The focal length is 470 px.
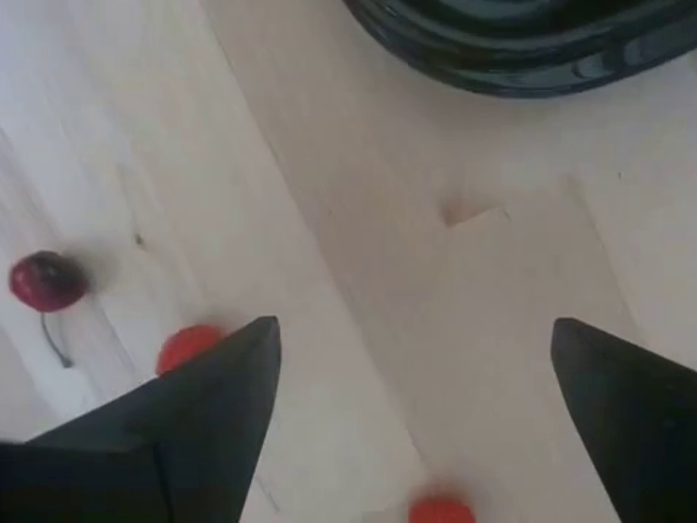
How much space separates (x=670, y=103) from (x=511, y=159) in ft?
0.175

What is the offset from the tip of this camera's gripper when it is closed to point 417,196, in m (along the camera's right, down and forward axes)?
(0.006, -0.042, 0.061)

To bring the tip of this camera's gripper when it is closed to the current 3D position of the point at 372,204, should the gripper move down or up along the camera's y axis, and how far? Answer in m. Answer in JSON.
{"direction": "up", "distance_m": 0.040}

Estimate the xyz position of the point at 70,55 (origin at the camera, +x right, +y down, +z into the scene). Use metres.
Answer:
(-0.103, -0.076, 0.183)

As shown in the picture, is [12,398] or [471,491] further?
[12,398]

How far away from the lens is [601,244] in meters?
0.160

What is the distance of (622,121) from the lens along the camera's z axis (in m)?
0.151

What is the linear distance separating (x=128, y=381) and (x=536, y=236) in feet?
0.577

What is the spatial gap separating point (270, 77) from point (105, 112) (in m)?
0.066

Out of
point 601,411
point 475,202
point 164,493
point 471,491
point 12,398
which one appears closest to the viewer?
point 164,493

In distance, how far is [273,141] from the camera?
175mm

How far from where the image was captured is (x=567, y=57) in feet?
0.371

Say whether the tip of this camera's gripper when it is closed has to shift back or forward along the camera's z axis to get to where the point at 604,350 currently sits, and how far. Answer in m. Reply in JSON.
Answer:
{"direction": "back", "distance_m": 0.023}

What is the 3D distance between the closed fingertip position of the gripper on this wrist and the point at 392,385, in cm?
8.3

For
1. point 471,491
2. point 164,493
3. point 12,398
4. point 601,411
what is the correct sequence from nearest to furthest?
point 164,493, point 601,411, point 471,491, point 12,398

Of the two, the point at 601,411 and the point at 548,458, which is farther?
the point at 548,458

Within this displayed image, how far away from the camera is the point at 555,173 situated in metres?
0.159

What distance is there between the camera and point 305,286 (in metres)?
0.184

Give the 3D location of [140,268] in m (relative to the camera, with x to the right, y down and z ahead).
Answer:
(-0.082, 0.003, 0.195)

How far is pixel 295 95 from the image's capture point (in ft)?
0.558

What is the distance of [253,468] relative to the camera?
0.298ft

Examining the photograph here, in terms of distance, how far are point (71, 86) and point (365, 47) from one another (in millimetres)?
112

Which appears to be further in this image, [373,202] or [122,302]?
[122,302]

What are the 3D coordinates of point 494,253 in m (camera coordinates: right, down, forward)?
(0.053, -0.003, 0.168)

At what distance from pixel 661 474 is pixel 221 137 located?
164 mm

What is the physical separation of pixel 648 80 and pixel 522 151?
0.150 ft

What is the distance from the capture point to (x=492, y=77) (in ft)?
0.392
